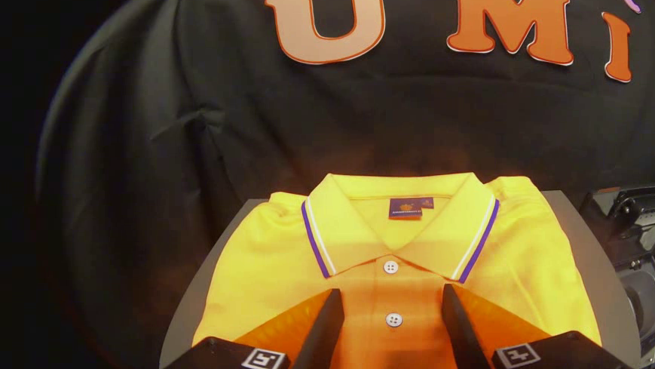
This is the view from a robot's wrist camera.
**Question:** depth of pixel 217,68 relative to the tabletop near 582,234, how much more
[1] 78.3 centimeters
[2] 50.6 centimeters
**Answer:** 2

**Question:** Give the depth of pixel 318,65 relative to the camera.
[1] 133.9 centimeters
[2] 205.9 centimeters
[3] 87.1 centimeters
[4] 56.7 centimeters
**Answer:** 4

**Question:** Camera-to-pixel 503,314 range?
[1] 1.4 centimeters
[2] 2.5 centimeters
[3] 4.5 centimeters
[4] 8.0 centimeters
**Answer:** 4

**Question:** From the camera's point of view, which is nearer: pixel 227,179 or pixel 457,38?
[1] pixel 457,38
[2] pixel 227,179
**Answer:** 1

